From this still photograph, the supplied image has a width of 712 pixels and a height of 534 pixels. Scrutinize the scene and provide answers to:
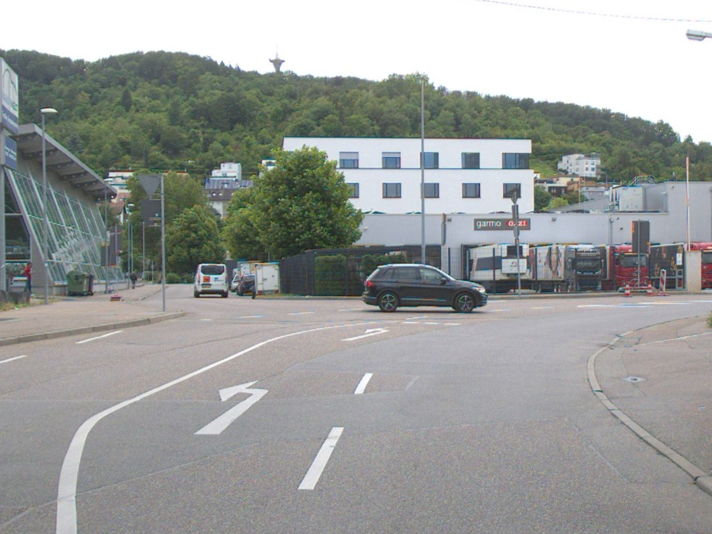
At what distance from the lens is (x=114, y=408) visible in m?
11.9

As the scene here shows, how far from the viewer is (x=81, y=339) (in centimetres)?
2315

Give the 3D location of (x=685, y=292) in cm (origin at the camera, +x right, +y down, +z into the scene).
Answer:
(1760, 128, 5346)

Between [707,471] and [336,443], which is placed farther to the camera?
[336,443]

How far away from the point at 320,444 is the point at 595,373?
25.2 ft

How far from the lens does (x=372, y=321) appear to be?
31789mm

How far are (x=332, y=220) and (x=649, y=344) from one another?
135ft

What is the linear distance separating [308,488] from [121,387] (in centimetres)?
739

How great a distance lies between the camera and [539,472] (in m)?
8.05

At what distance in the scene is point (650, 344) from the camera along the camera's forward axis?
73.5 ft

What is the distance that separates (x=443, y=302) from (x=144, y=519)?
97.5 feet

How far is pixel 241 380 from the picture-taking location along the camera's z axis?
14900 millimetres

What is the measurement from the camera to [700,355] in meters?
18.7

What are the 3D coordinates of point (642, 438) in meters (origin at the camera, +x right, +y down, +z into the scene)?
(2.77, 1.58, 9.73)

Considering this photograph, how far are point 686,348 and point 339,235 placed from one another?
140ft

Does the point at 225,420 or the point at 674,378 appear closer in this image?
the point at 225,420

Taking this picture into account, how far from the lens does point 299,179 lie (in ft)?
207

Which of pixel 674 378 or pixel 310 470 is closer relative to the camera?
pixel 310 470

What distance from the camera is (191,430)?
1018cm

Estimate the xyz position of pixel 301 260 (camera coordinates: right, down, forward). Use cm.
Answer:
(-284, -32, 5355)

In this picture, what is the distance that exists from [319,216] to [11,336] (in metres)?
40.4

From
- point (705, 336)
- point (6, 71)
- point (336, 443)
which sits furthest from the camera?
point (6, 71)

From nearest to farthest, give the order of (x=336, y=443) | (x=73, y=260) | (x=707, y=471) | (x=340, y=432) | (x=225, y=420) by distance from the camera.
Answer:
(x=707, y=471)
(x=336, y=443)
(x=340, y=432)
(x=225, y=420)
(x=73, y=260)
